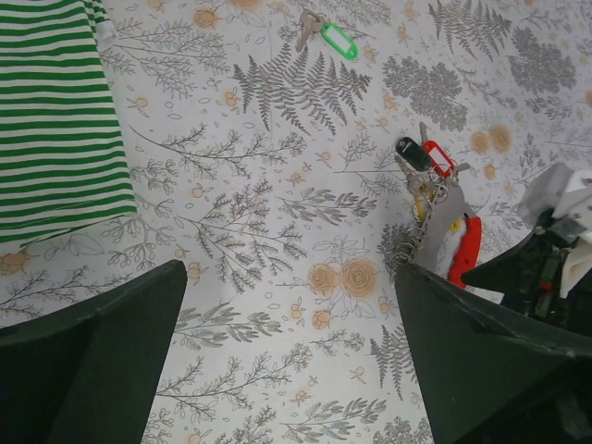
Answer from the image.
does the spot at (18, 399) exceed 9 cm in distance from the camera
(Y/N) N
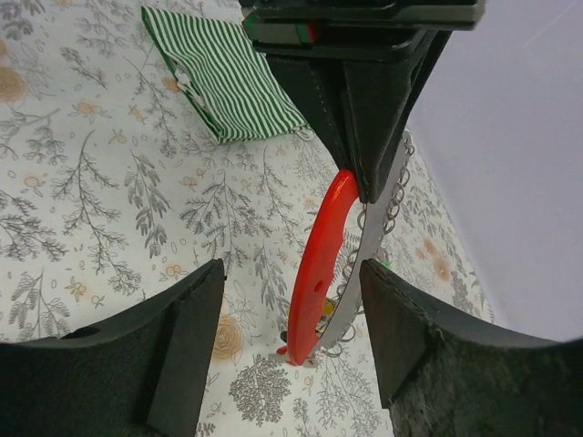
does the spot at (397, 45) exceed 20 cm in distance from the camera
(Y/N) N
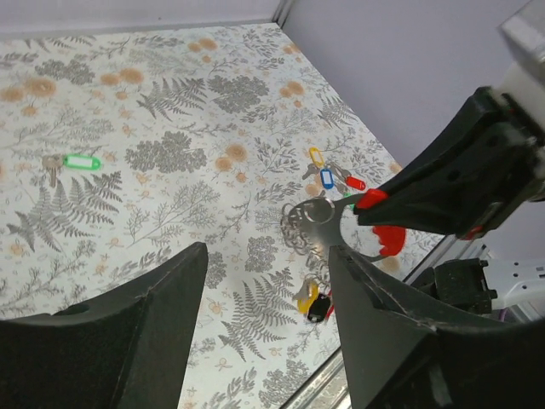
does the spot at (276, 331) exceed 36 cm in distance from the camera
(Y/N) Y
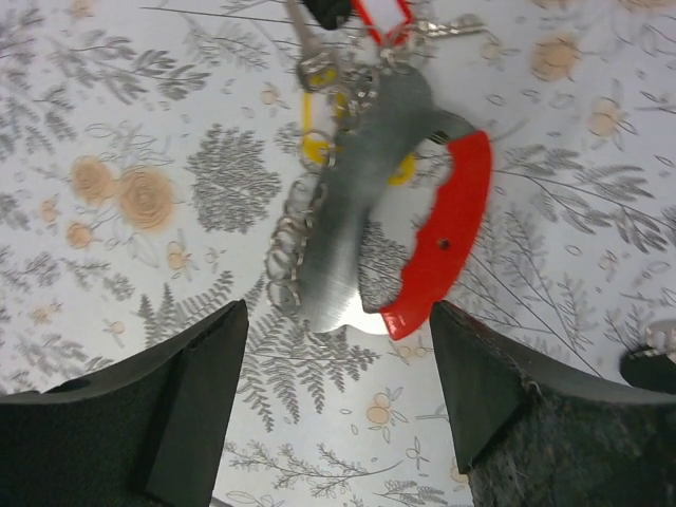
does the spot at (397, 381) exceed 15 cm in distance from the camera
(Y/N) Y
